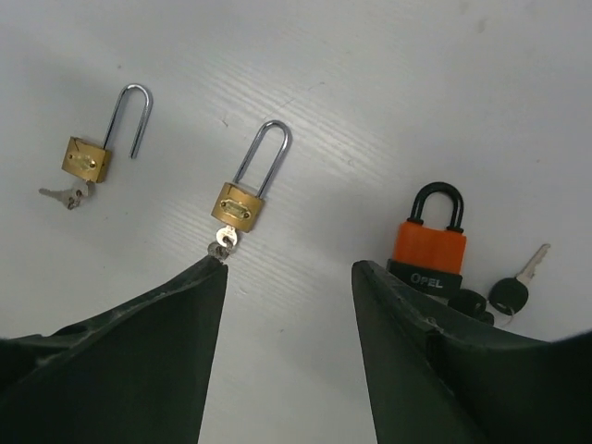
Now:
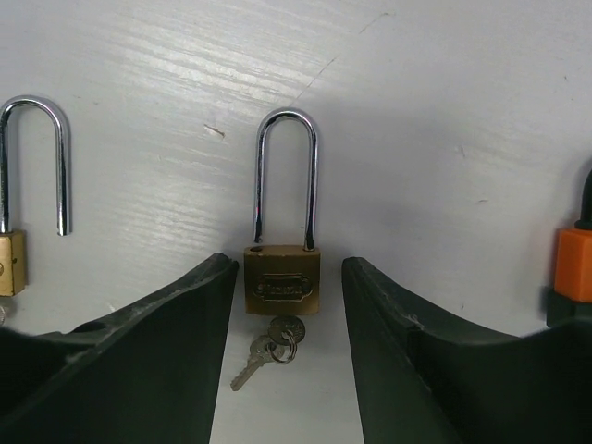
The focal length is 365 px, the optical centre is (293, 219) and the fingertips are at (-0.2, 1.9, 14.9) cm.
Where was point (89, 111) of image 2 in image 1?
[164, 99]
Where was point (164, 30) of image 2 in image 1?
[211, 67]
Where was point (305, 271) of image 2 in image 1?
[251, 207]
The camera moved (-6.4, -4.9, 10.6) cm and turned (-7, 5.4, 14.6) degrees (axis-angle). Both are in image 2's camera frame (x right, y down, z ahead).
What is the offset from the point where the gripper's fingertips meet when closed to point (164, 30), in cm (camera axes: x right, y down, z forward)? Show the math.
Match in image 1: (211, 67)
Lens distortion: small
With the camera's turn undone = (211, 67) rotated by (7, -5.4, -14.6) degrees = (123, 39)
Parallax in x = 123 - 164 = -41 px
Pixels from centre = 123 - 293 = -170 px
Depth = (focal length * move right - pixels from centre * move ahead) / parallax = (365 * (-6.4) - (-170) * 10.6) / (-41) = (-2336 - (-1802)) / (-41) = -534 / (-41) = 13.0 cm
Right of the camera = (x - centre x) * depth / focal length = (164 - 293) * 13.0 / 365 = -4.6 cm
Down from the camera = (y - centre y) * depth / focal length = (30 - 219) * 13.0 / 365 = -6.7 cm
From the fingertips = (right, down, depth) - fingertips = (-4.6, -6.7, 13.0) - (-0.2, 1.9, 14.9) = (-4.4, -8.6, -1.9) cm
Between the fingers? no
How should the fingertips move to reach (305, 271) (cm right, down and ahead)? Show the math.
Match in image 1: (251, 207)
Lens distortion: small
With the camera's turn undone = (251, 207) rotated by (7, -5.4, -14.6) degrees = (208, 178)
Parallax in x = 208 - 305 = -97 px
Pixels from centre = 208 - 293 = -85 px
Depth = (focal length * move right - pixels from centre * move ahead) / parallax = (365 * (-6.4) - (-85) * 10.6) / (-97) = (-2336 - (-901)) / (-97) = -1435 / (-97) = 14.8 cm
Right of the camera = (x - centre x) * depth / focal length = (305 - 293) * 14.8 / 365 = 0.5 cm
Down from the camera = (y - centre y) * depth / focal length = (271 - 219) * 14.8 / 365 = 2.1 cm
From the fingertips = (right, down, depth) - fingertips = (0.5, 2.1, 14.8) - (-0.2, 1.9, 14.9) = (0.7, 0.2, -0.1) cm
Between the fingers? yes
